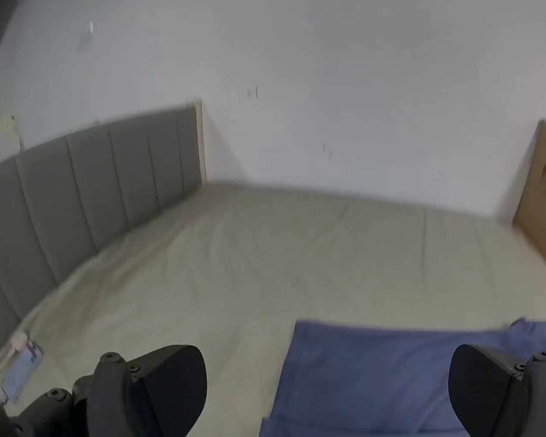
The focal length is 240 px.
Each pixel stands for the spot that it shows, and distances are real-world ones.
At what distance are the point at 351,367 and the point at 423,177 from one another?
0.839 m

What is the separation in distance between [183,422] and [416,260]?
2.080ft

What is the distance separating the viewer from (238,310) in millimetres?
451

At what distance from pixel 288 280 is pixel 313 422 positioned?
30.6cm

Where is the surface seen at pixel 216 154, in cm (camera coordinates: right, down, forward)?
(-27.6, -30.3, 114.0)

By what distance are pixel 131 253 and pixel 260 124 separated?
2.336 ft

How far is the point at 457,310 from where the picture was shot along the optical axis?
0.381 meters

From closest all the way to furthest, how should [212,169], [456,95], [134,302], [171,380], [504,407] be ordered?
[504,407] → [171,380] → [134,302] → [456,95] → [212,169]

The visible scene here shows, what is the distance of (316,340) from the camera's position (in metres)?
0.371

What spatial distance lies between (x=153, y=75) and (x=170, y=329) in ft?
4.036

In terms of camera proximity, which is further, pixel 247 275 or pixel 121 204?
pixel 121 204

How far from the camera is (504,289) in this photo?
0.402m

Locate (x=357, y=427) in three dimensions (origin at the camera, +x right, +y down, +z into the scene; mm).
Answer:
(95, 278, 230)

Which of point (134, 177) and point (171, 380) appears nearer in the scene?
point (171, 380)

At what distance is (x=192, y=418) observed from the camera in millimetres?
70

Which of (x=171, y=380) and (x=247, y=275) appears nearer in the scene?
(x=171, y=380)

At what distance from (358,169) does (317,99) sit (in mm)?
334

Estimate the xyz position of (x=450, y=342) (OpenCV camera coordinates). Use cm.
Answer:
(30.3, 22.3, 31.1)

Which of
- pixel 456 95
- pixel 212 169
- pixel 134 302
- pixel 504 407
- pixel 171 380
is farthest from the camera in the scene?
pixel 212 169

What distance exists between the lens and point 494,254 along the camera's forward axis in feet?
1.765

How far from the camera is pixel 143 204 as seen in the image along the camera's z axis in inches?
32.10

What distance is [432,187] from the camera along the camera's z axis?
2.819ft

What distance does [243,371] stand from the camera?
0.333 metres
